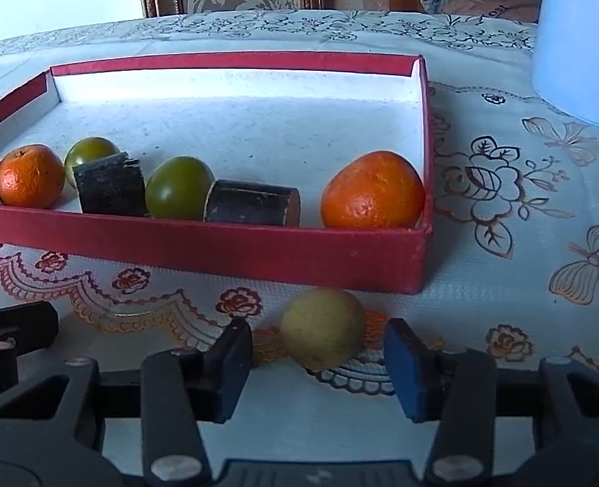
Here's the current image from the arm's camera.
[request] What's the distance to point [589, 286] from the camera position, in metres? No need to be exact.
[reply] About 0.18 metres.
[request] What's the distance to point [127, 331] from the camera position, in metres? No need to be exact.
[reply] About 0.18 metres.
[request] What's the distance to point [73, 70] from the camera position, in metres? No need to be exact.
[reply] About 0.36 metres.
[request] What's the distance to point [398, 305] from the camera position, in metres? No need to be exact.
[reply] About 0.18 metres.
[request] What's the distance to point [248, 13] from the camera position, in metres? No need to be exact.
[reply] About 0.59 metres.
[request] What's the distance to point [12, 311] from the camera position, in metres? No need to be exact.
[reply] About 0.16 metres.
